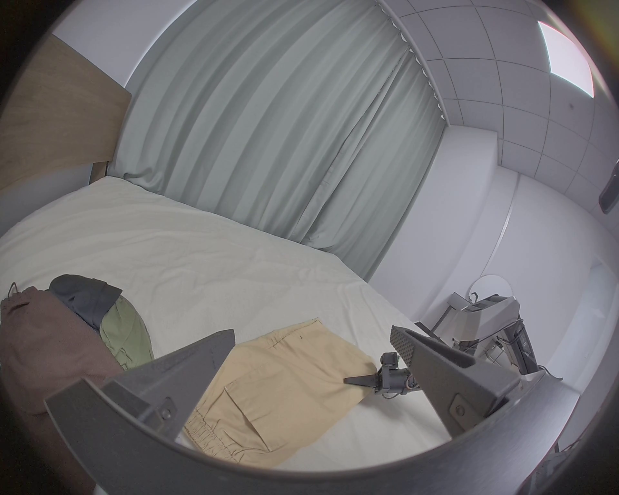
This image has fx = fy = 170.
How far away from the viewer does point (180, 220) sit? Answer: 64.4 cm
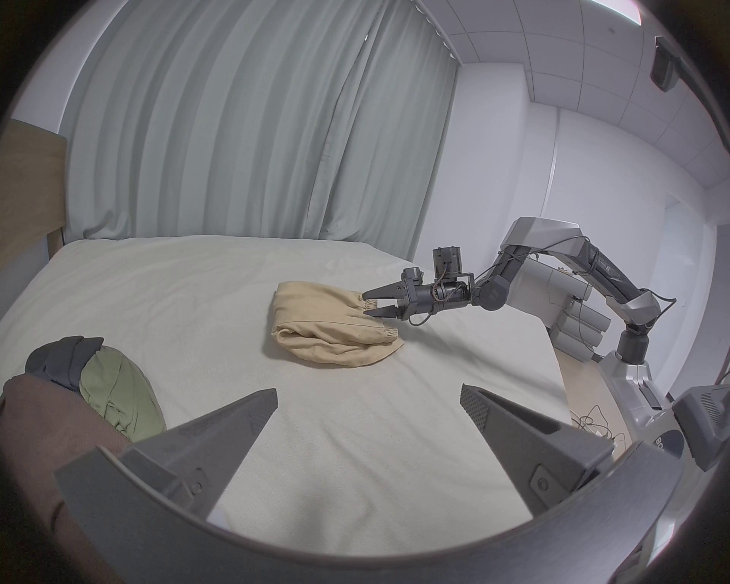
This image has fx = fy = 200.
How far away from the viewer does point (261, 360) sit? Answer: 26.4 cm
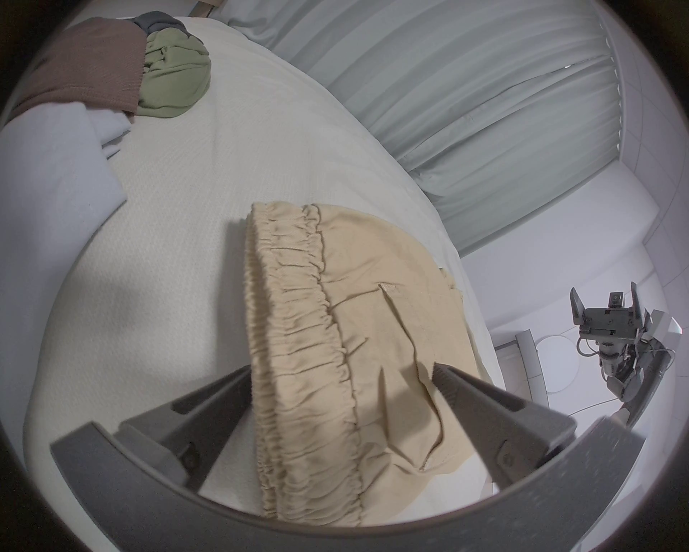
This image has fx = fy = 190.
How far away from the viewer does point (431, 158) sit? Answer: 111.2 cm
